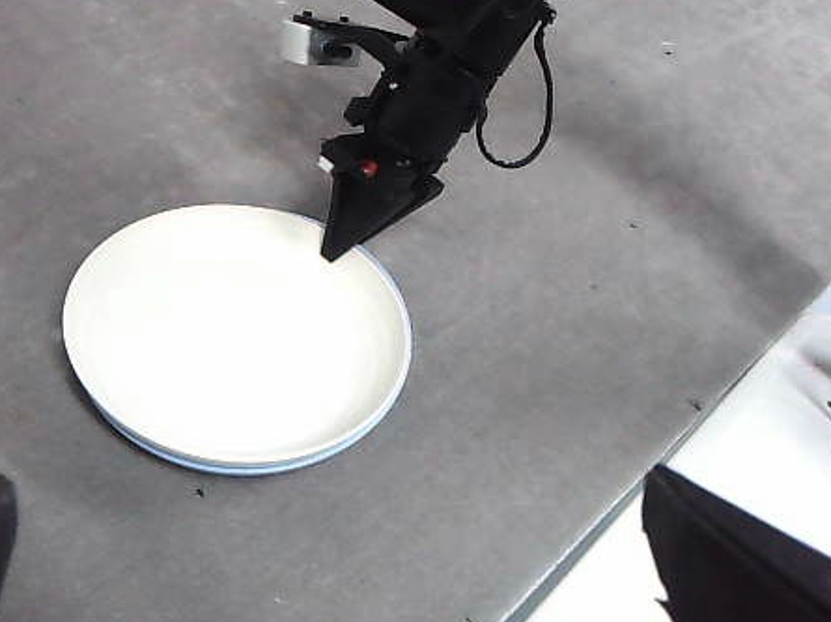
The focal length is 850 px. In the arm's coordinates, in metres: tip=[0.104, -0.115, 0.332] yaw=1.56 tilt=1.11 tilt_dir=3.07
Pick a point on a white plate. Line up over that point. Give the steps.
White plate: pixel (236, 331)
Going straight down, the gripper lands: below the picture
Gap right in the picture ≈ -0.029 m
Gap up in the picture ≈ 0.280 m
Picture right, in the arm's axes = (cos(yaw), sin(yaw)) = (cos(1.56), sin(1.56)) = (0.011, 1.000)
Picture up, in the arm's axes = (-sin(yaw), cos(yaw)) = (-1.000, 0.011)
Move = gap right × picture right + gap up × picture up = -0.029 × (0.011, 1.000) + 0.280 × (-1.000, 0.011) = (-0.280, -0.026) m
Goal = tip + move = (0.104, -0.115) + (-0.280, -0.026) = (-0.176, -0.141) m
Length of the move = √((-0.280)² + (-0.026)²) = 0.281 m
Lined up before the move (within 0.02 m)? 0.281 ≥ 0.02, so no
